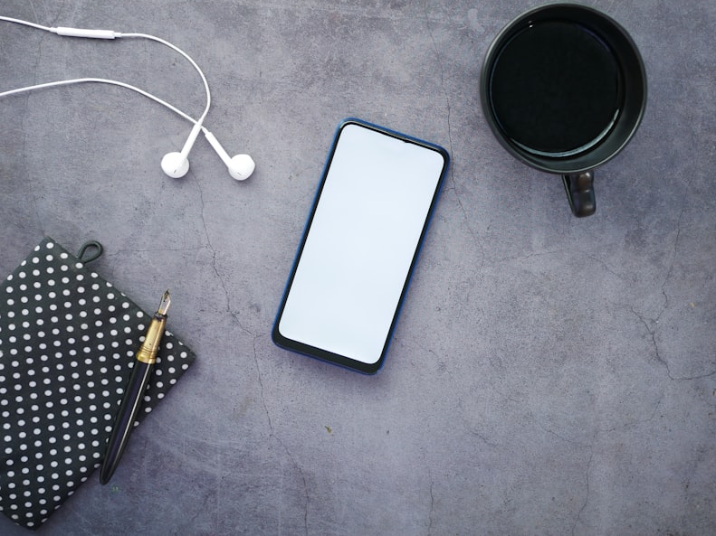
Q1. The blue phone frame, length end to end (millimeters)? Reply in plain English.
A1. close to 160 mm

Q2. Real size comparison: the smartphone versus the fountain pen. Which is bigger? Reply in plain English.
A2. The smartphone is bigger in reality.

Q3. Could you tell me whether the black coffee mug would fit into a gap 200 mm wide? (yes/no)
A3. yes

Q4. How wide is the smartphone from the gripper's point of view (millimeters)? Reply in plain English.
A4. Approximately 76 mm.

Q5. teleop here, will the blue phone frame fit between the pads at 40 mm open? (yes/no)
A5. no

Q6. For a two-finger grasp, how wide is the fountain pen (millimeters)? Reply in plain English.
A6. Around 13 mm, I'd say.

